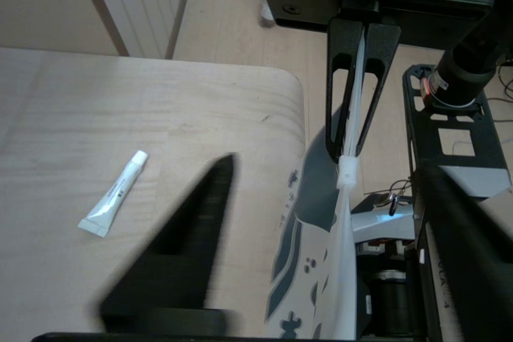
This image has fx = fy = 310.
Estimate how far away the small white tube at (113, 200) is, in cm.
23.6
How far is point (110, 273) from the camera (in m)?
0.229
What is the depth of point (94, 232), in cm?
23.6
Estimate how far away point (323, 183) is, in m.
0.166
